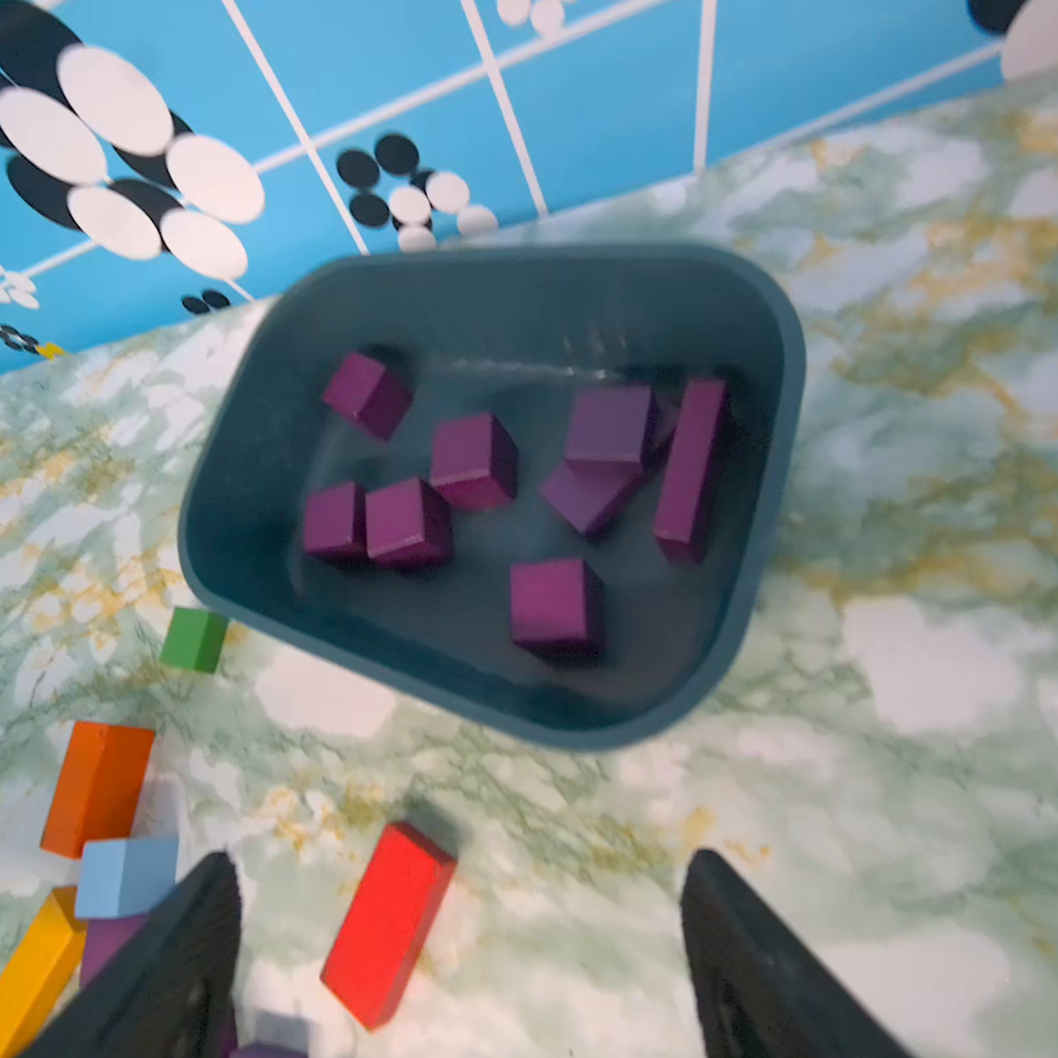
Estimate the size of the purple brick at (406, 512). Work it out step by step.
Actual size ≈ 3.6 cm
Opposite edges: (404, 481), (411, 566)
Size in pixels = √((411 − 404)² + (566 − 481)²) = 85 px
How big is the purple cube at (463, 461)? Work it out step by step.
Actual size ≈ 3.8 cm
Opposite edges: (432, 461), (516, 461)
Size in pixels = 516 − 432 = 84 px
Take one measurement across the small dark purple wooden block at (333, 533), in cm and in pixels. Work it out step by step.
Actual size ≈ 3.4 cm
Opposite edges: (332, 487), (335, 563)
Size in pixels = √((335 − 332)² + (563 − 487)²) = 76 px
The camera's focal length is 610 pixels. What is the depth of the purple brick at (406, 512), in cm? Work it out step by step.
Depth = focal length × actual size ÷ size in pixels = 610 × 3.6 ÷ 85 = 25.8 cm
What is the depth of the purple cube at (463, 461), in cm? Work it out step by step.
Depth = focal length × actual size ÷ size in pixels = 610 × 3.8 ÷ 84 = 27.6 cm
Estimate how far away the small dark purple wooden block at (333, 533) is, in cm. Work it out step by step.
Depth = focal length × actual size ÷ size in pixels = 610 × 3.4 ÷ 76 = 27.3 cm
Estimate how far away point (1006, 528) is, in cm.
20.1
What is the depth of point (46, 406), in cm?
50.7
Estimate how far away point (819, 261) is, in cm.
25.7
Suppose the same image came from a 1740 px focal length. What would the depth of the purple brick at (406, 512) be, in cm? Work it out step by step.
Depth = focal length × actual size ÷ size in pixels = 1740 × 3.6 ÷ 85 = 73.7 cm
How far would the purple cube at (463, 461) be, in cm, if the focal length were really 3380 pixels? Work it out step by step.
Depth = focal length × actual size ÷ size in pixels = 3380 × 3.8 ÷ 84 = 152.9 cm
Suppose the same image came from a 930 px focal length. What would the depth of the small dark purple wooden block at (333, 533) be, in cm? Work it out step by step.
Depth = focal length × actual size ÷ size in pixels = 930 × 3.4 ÷ 76 = 41.6 cm
